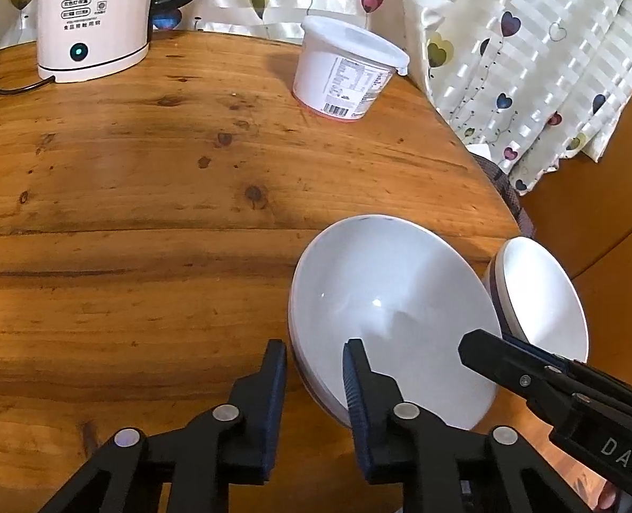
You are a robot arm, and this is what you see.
Can you tell if the point at column 382, row 337 is more than 11 centimetres away from the camera? Answer in JSON.
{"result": true}
Can you tell if the point at column 583, row 321 is more than 40 centimetres away from the camera? Answer in JSON.
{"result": false}
Can you tell if the point at column 465, row 40 is more than 29 centimetres away from the camera? Answer in JSON.
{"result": true}
Can you tell if the point at column 220, row 172 is more than 33 centimetres away from the camera? Answer in JSON.
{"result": false}
Can you tell if the point at column 439, row 382 is more than 40 centimetres away from the camera? Answer in JSON.
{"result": false}
Can you tell if the point at column 208, row 79 is more than 70 centimetres away from the camera? Answer in JSON.
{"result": false}
What is the depth value of the point at column 212, row 16 (centimeters)? No need to be exact. Answer in JSON.
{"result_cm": 37}
how far apart the point at column 382, row 337 and the point at column 208, row 79
(Unit: centimeters) No need to be exact. Answer in JSON.
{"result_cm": 31}
